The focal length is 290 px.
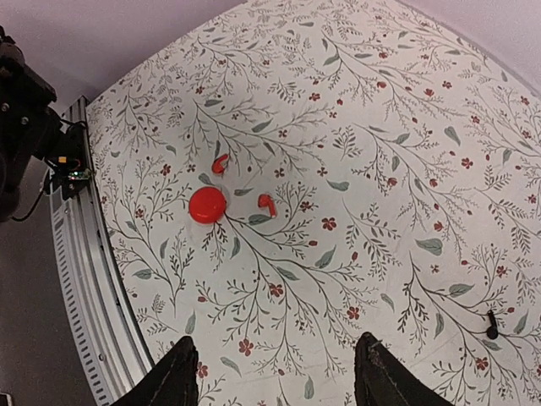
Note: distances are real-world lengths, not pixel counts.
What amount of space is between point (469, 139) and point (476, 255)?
16.0cm

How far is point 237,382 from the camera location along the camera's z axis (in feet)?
0.902

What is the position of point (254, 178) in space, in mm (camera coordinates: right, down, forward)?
(-22, -29, 374)

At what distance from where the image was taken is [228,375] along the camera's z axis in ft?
0.921

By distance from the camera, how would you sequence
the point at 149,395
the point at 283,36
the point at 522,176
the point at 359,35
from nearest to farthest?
1. the point at 149,395
2. the point at 522,176
3. the point at 359,35
4. the point at 283,36

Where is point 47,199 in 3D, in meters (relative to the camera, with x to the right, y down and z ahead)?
(-0.468, -0.004, 0.477)

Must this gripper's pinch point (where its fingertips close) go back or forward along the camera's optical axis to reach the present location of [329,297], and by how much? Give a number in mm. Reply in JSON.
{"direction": "forward", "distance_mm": 200}

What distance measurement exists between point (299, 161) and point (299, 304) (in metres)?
0.178

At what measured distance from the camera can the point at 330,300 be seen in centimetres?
29.1

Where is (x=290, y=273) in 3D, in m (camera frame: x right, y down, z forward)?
(0.021, 0.080, 0.314)

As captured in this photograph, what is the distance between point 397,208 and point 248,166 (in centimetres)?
19.9

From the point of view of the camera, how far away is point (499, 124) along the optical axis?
1.046 ft

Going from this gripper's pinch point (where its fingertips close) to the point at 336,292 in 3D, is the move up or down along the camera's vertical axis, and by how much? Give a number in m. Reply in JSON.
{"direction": "down", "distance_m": 0.045}

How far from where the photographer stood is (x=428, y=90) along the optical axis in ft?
1.207

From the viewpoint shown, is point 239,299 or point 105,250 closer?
point 239,299

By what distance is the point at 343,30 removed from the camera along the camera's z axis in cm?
46.2

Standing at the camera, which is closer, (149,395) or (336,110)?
(149,395)

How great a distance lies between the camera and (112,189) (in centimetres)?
43.2

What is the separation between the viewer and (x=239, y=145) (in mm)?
402

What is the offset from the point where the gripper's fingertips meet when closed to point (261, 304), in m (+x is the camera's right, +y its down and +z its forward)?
(-0.013, 0.062, 0.214)

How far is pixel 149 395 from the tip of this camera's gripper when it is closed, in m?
0.049

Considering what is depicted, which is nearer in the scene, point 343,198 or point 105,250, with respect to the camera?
point 343,198

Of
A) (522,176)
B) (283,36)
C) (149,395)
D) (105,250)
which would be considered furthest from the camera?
(283,36)

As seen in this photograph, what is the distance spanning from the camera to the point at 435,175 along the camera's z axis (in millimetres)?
316

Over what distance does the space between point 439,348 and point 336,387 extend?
0.381 feet

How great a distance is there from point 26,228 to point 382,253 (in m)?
0.672

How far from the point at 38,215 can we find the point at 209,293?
0.446m
